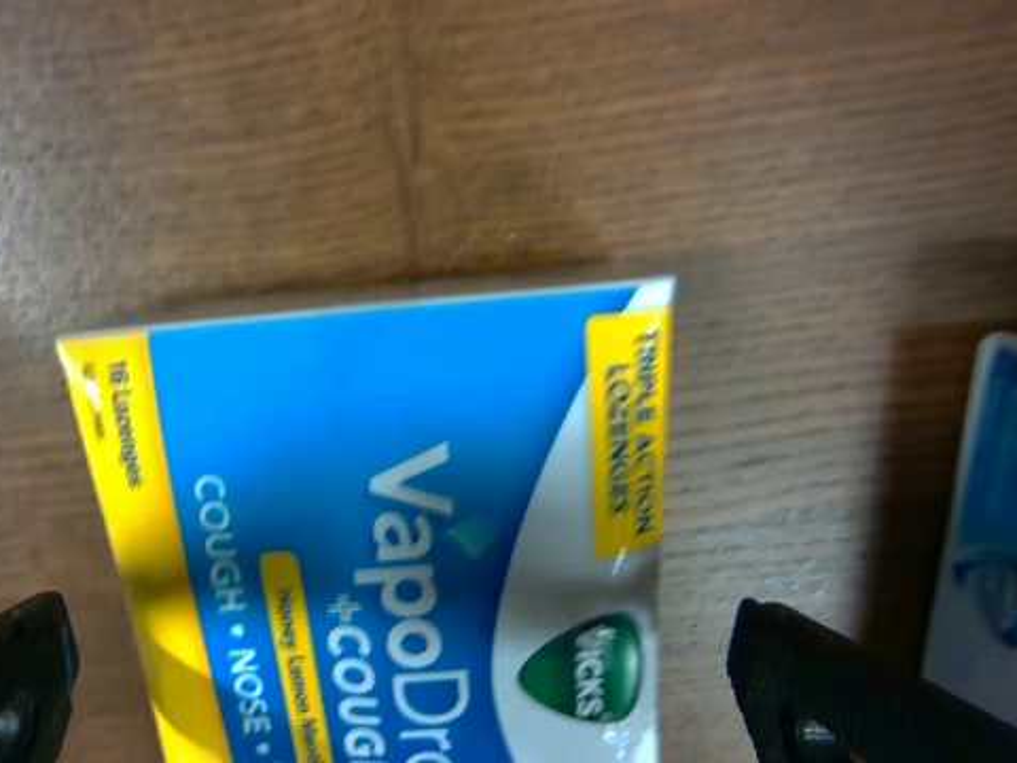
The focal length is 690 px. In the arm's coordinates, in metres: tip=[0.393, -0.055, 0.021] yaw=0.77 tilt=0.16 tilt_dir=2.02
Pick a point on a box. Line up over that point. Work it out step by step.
Box: at (1015, 622)
Where the gripper would land: (417, 617)
Offset right in the image ≈ 0.098 m
Offset up in the image ≈ -0.009 m
Image right, in the arm's axes = (cos(yaw), sin(yaw)) = (cos(0.77), sin(0.77)) = (0.718, 0.696)
Image up, in the arm's axes = (-sin(yaw), cos(yaw)) = (-0.696, 0.718)
Move = offset right × image right + offset up × image up = 0.098 × (0.718, 0.696) + (-0.009) × (-0.696, 0.718) = (0.077, 0.062) m
Goal = tip + move = (0.393, -0.055) + (0.077, 0.062) = (0.470, 0.007) m
Distance to move = √(0.077² + 0.062²) = 0.099 m
Lined up already (within 0.02 m)? 0.099 ≥ 0.02, so no
